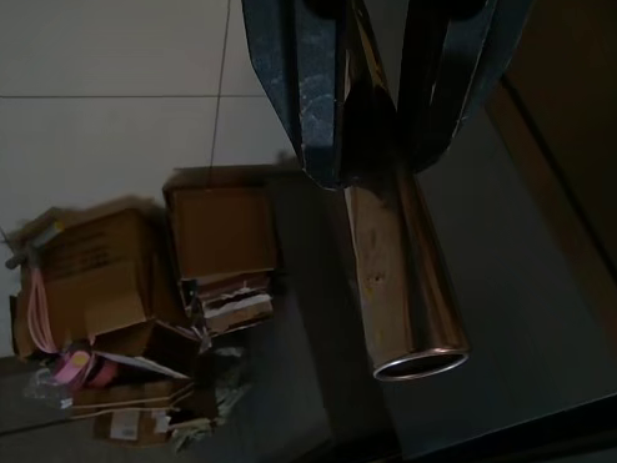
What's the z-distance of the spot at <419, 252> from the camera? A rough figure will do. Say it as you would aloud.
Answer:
Eighty-two millimetres
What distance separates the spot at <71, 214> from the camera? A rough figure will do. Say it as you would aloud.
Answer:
One thousand two hundred twenty-six millimetres
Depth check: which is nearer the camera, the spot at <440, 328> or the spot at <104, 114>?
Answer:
The spot at <440, 328>
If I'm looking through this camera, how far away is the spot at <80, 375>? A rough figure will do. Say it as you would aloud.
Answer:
One thousand one hundred fifty-three millimetres
